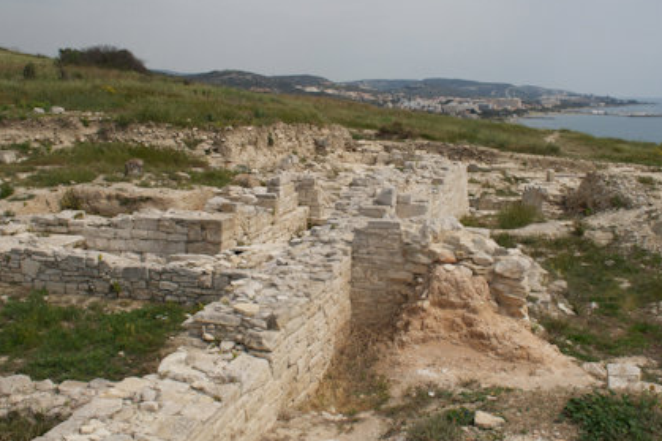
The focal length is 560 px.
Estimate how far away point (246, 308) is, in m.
5.574
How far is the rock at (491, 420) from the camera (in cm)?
474.8
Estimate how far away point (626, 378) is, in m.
5.852
